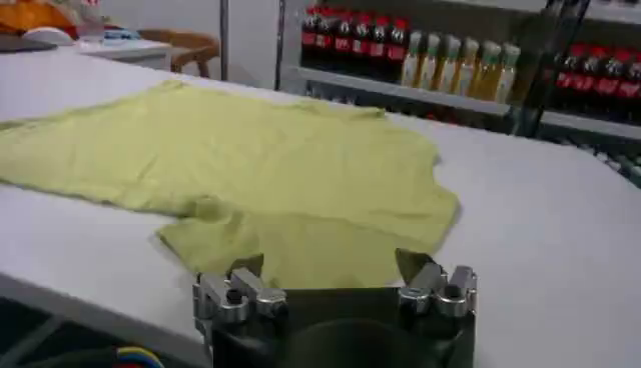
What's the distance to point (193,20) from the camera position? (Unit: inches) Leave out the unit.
80.1

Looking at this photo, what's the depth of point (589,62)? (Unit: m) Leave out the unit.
1.163

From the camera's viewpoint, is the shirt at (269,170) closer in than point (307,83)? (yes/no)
yes

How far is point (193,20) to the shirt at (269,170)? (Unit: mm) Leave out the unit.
2083

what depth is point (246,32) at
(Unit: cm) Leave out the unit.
197.2

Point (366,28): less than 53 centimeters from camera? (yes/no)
no

